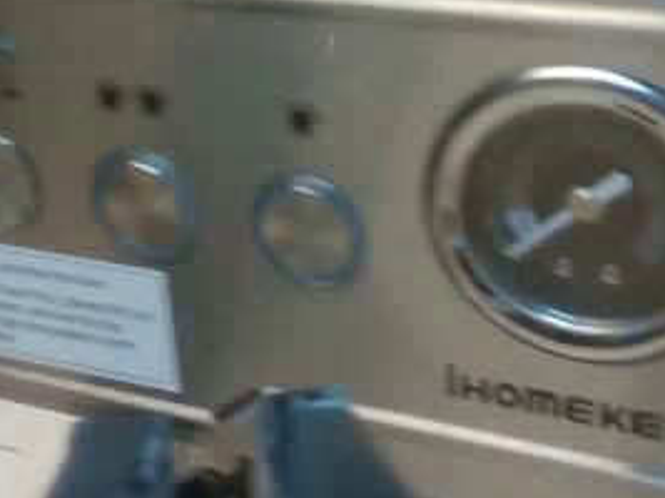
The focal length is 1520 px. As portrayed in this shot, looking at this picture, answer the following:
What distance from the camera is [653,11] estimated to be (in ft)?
0.70

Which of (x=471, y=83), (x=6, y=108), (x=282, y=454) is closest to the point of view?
(x=282, y=454)

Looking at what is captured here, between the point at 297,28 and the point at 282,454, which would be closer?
the point at 282,454

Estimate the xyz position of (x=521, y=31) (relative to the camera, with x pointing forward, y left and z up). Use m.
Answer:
(0.220, -0.027, 0.031)

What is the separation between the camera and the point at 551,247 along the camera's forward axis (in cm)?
23.5

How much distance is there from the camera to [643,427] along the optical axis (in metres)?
0.24

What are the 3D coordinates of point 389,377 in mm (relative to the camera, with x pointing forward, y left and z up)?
(255, -9, -21)

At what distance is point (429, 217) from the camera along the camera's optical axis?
239 mm

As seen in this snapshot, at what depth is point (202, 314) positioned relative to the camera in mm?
263

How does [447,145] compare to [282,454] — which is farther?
[447,145]

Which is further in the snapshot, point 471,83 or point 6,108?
point 6,108

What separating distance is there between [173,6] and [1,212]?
0.06 meters

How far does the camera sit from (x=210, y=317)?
10.36 inches

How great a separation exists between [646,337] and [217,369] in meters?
0.07

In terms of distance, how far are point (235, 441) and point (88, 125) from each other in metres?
0.06

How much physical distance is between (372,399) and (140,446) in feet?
0.51

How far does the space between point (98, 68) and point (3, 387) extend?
7.5 cm

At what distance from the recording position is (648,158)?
22.3 centimetres

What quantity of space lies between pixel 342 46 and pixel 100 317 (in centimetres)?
7.4

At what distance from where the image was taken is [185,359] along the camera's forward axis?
0.27m

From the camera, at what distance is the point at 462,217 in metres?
0.24

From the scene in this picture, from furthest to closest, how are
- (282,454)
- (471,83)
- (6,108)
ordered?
(6,108) → (471,83) → (282,454)

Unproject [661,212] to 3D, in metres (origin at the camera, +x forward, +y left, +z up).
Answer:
(0.226, -0.047, 0.005)
